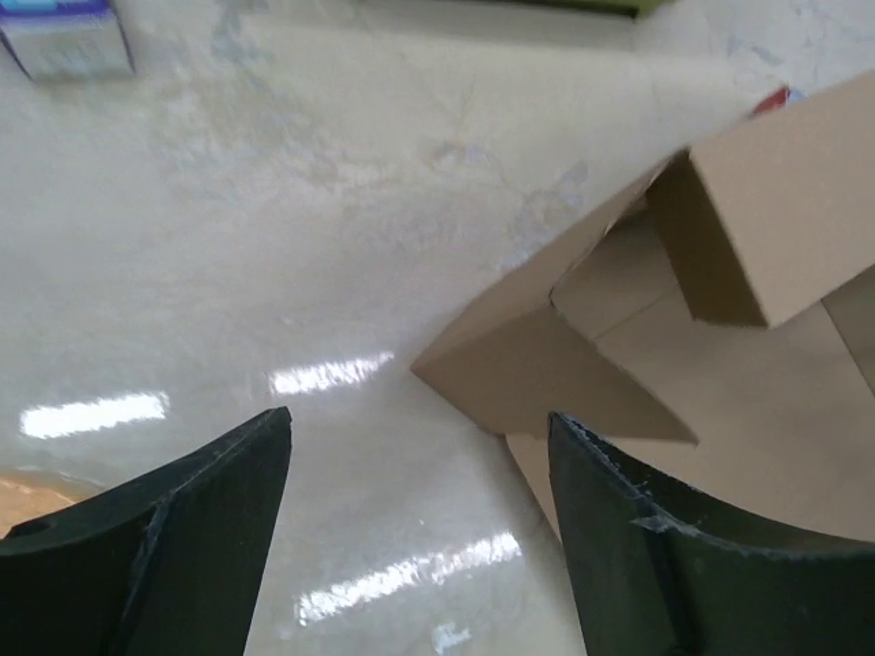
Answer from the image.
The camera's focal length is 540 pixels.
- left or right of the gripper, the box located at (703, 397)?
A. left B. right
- B
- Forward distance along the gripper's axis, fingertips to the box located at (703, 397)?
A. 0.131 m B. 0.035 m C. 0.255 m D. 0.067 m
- A
